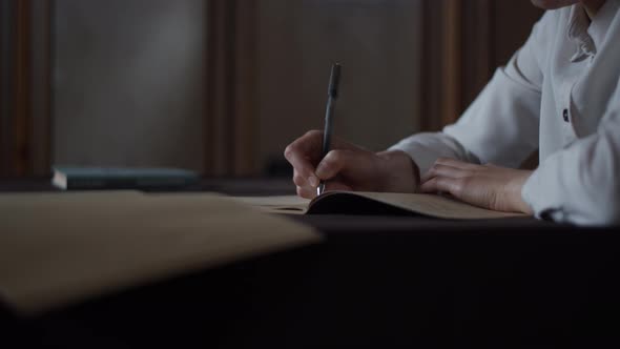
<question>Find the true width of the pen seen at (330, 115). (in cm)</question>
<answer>0.9 cm</answer>
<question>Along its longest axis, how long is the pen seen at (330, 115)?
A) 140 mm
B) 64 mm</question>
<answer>A</answer>
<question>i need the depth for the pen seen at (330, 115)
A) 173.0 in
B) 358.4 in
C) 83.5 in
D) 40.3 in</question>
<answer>D</answer>
